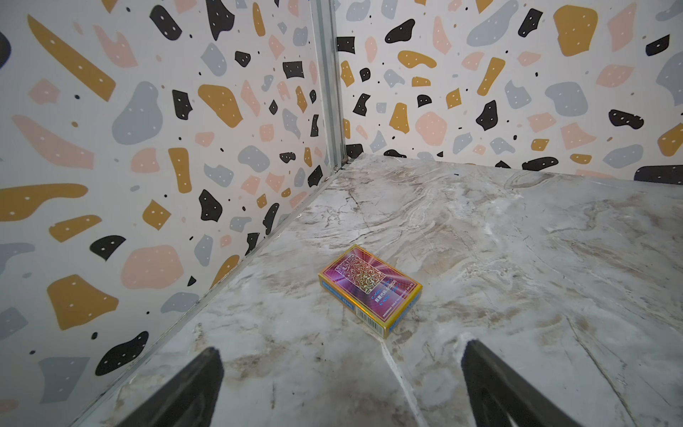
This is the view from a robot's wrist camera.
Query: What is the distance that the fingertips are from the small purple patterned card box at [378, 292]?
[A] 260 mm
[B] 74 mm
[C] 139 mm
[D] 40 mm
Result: C
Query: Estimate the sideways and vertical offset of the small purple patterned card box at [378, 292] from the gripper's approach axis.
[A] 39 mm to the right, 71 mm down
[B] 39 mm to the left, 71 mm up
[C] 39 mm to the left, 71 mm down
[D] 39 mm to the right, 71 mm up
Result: A
